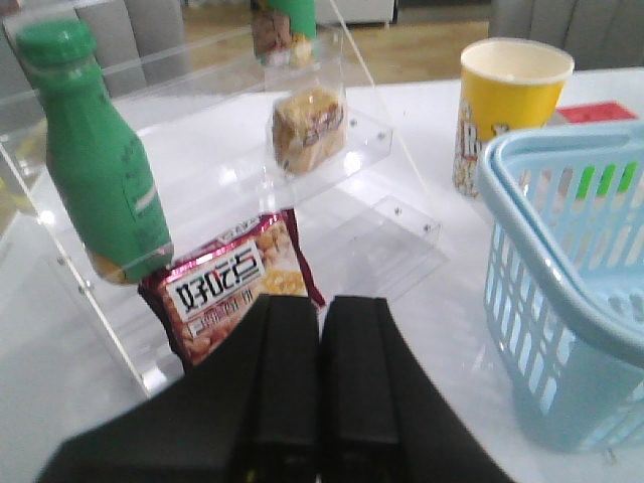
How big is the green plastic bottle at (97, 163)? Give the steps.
True size ≈ 18.9 cm
Edge pixels: (34, 25), (148, 273)
Size in pixels = √((148 − 34)² + (273 − 25)²) = 273 px
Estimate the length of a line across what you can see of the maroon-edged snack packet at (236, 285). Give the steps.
True size ≈ 13.4 cm
Edge pixels: (161, 321), (302, 254)
Size in pixels = √((302 − 161)² + (321 − 254)²) = 156 px
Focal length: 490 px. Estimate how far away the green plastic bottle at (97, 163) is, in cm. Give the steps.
Depth = focal length × true size / size in pixels = 490 × 18.9 / 273 = 33.9 cm
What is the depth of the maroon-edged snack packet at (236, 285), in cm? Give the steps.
Depth = focal length × true size / size in pixels = 490 × 13.4 / 156 = 42.1 cm
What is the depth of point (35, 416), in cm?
42.8
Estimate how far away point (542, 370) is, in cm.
36.8
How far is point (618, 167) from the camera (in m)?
0.430
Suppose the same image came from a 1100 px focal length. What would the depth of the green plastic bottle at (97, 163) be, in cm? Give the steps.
Depth = focal length × true size / size in pixels = 1100 × 18.9 / 273 = 76.2 cm
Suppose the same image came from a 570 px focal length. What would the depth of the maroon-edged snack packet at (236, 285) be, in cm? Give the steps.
Depth = focal length × true size / size in pixels = 570 × 13.4 / 156 = 49.0 cm
